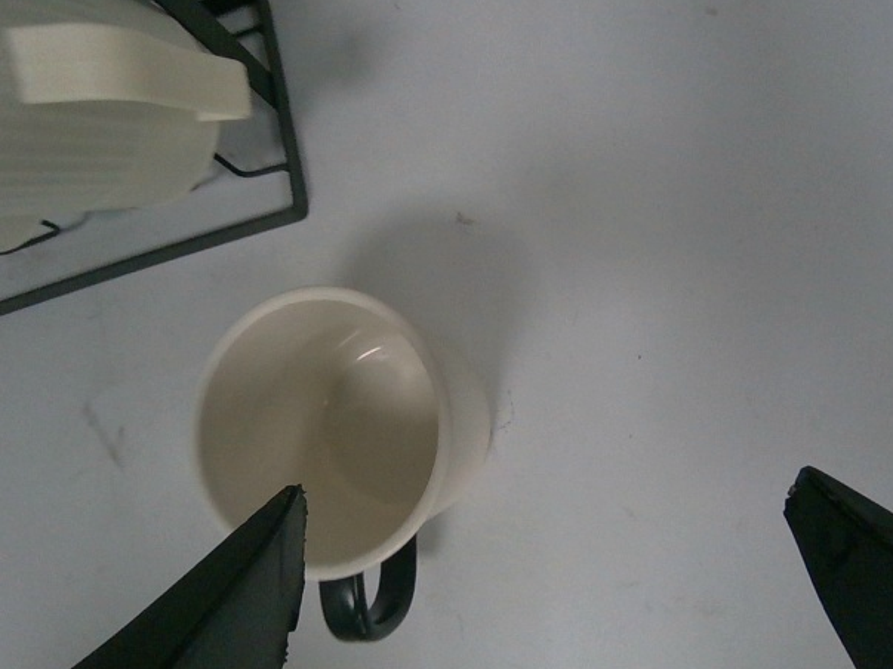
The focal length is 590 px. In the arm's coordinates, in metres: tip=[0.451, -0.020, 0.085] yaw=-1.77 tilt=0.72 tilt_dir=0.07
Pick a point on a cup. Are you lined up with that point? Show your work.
Cup: at (328, 397)
Going straight down, the gripper lands at: (575, 466)
Error right in the picture ≈ -0.116 m
Error up in the picture ≈ 0.031 m
Picture right, in the arm's axes = (cos(yaw), sin(yaw)) = (cos(-1.77), sin(-1.77)) = (-0.198, -0.980)
Picture up, in the arm's axes = (-sin(yaw), cos(yaw)) = (0.980, -0.198)
Move = error right × picture right + error up × picture up = -0.116 × (-0.198, -0.980) + 0.031 × (0.980, -0.198) = (0.053, 0.108) m
Goal = tip + move = (0.451, -0.020) + (0.053, 0.108) = (0.504, 0.088) m
Distance to move = √(0.053² + 0.108²) = 0.120 m
Lined up (within 0.02 m)? 0.120 ≥ 0.02, so no
